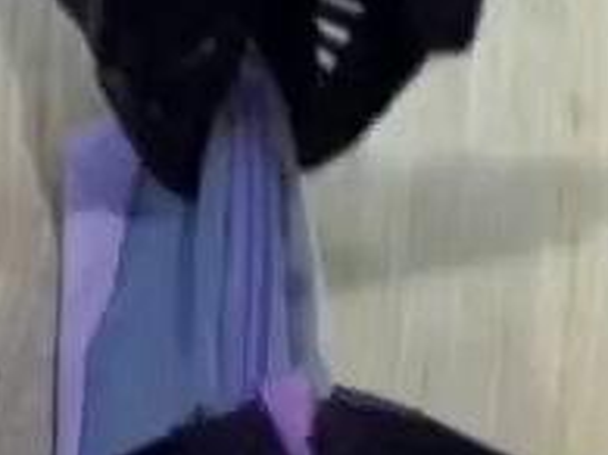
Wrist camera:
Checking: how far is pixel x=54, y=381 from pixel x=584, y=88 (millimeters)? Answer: 202 mm
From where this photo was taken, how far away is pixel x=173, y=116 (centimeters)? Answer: 25.1 cm
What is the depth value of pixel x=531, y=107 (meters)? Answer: 0.382 m
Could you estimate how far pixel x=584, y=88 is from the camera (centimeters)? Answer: 39.1 cm
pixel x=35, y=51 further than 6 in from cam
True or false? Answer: true
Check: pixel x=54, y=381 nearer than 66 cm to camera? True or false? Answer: true
